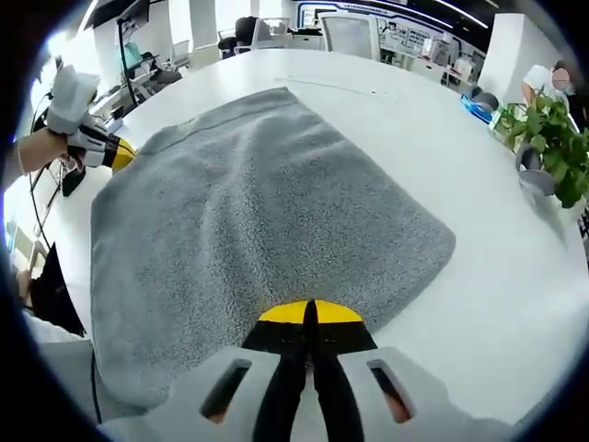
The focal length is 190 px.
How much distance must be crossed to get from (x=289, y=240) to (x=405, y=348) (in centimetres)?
11.7

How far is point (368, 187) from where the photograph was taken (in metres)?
0.163

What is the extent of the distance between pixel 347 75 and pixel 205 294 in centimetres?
55.7

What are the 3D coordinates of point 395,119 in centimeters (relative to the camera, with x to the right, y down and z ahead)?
(15.5, -16.5, 27.8)

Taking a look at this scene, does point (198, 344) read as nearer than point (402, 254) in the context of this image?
Yes

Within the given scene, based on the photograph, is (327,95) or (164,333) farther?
(327,95)

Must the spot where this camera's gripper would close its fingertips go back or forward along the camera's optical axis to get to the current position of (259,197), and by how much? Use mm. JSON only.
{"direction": "forward", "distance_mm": 23}

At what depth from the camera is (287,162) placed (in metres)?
0.176

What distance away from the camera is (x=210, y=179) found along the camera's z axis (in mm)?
170

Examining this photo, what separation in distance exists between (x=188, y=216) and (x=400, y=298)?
17.7 centimetres

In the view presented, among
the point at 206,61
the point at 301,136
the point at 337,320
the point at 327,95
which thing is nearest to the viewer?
the point at 337,320

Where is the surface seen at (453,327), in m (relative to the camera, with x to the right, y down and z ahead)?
(0.121, 0.091, 0.104)

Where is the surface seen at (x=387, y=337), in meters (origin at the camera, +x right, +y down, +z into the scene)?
(0.058, 0.084, 0.106)

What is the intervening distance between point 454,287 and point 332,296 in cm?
11.3

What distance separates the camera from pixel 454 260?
0.451 ft

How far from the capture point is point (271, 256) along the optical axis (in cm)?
12.7

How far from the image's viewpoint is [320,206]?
150 millimetres

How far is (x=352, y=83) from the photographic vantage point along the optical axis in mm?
377

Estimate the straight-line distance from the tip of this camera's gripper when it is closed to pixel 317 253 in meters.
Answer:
0.030

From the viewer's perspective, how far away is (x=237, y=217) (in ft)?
0.459

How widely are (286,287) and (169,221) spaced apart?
117mm

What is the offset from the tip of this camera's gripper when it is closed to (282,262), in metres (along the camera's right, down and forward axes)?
(-0.026, -0.024, -0.002)

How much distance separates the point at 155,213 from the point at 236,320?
0.130 m

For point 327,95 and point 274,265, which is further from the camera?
point 327,95

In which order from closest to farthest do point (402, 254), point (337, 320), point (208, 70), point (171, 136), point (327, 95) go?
1. point (337, 320)
2. point (402, 254)
3. point (171, 136)
4. point (327, 95)
5. point (208, 70)

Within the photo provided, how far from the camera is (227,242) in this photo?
129 millimetres

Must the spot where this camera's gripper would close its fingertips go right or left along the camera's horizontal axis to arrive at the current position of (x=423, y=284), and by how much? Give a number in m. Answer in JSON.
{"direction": "right", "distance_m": 0.079}
